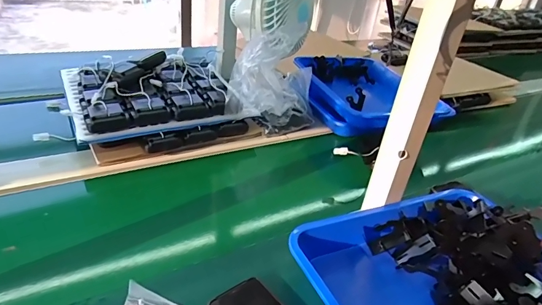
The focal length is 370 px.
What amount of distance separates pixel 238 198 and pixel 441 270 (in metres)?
0.505

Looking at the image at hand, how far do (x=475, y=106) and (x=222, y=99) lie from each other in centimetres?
77.2

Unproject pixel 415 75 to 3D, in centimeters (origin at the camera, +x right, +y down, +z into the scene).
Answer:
(19.2, -10.2, 49.7)

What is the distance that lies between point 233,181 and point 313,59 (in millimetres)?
412

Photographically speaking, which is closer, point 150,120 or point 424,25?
point 424,25

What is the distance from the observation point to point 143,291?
383mm

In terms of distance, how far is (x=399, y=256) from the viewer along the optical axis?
549mm

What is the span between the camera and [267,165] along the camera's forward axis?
887 millimetres

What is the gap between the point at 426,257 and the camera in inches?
20.29

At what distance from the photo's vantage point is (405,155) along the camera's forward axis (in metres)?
0.543

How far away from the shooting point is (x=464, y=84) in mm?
1307

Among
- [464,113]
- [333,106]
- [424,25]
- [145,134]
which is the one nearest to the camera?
[424,25]

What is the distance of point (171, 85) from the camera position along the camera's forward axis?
78.0 centimetres

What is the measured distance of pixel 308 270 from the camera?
452 millimetres

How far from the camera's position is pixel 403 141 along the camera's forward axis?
0.533 metres

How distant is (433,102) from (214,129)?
411 millimetres

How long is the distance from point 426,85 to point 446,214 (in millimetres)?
196

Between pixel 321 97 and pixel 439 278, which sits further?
pixel 321 97

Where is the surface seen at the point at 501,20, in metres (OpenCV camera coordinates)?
(1.073, -0.613, 1.743)

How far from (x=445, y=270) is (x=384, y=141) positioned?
192 mm

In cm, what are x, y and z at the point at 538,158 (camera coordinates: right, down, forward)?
(63.9, 1.4, 89.5)

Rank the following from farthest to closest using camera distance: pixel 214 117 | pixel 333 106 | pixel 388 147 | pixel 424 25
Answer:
pixel 333 106 → pixel 214 117 → pixel 388 147 → pixel 424 25

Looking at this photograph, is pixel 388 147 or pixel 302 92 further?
pixel 302 92
